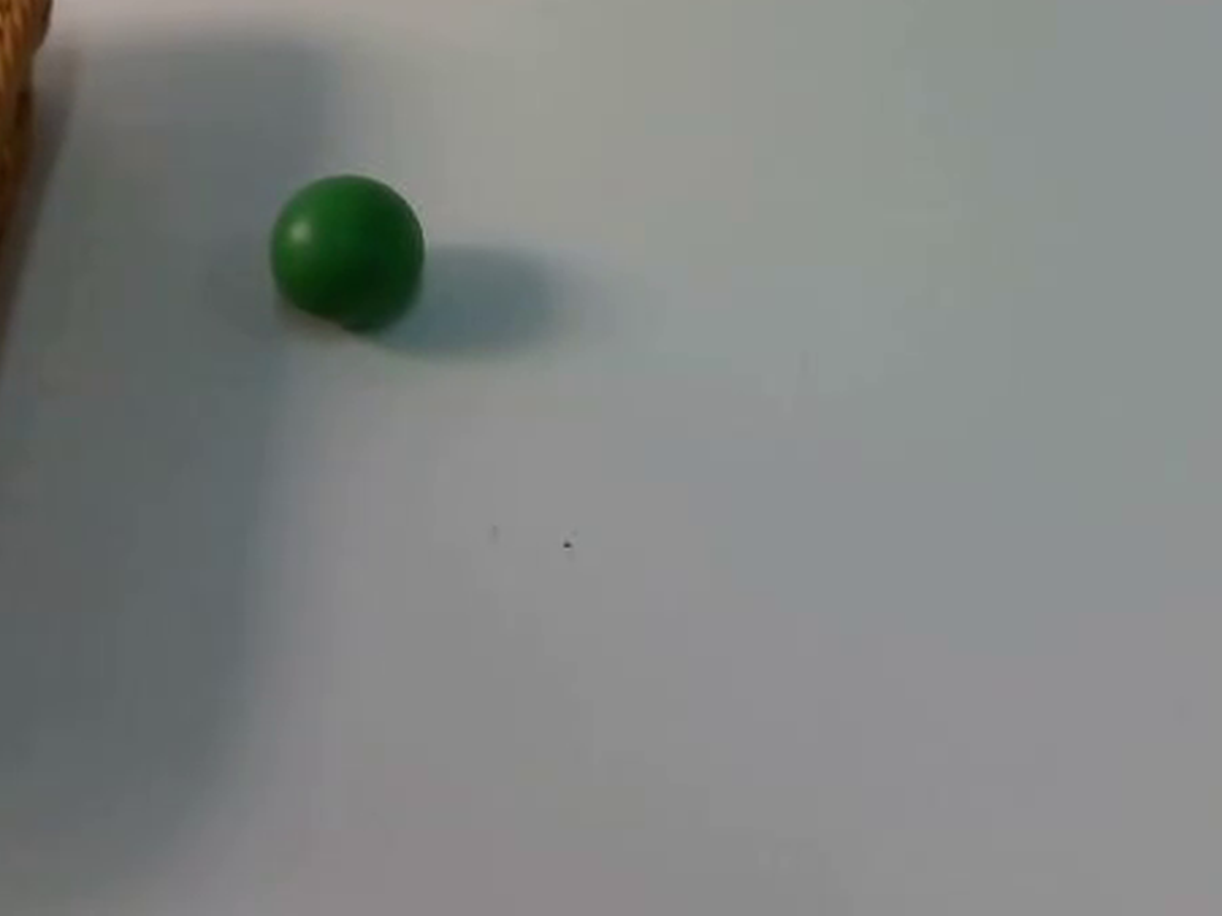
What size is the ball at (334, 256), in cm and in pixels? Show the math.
True span ≈ 4.2 cm
Opposite edges: (269, 256), (424, 256)
Span in the image = 424 − 269 = 155 px
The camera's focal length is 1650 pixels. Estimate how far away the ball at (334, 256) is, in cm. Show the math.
Depth = focal length × true span / span in the image = 1650 × 4.2 / 155 = 44.7 cm
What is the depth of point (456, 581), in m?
0.43
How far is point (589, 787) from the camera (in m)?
0.39
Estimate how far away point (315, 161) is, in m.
0.54
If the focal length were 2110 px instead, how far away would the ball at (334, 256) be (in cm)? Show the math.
Depth = focal length × true span / span in the image = 2110 × 4.2 / 155 = 57.2 cm
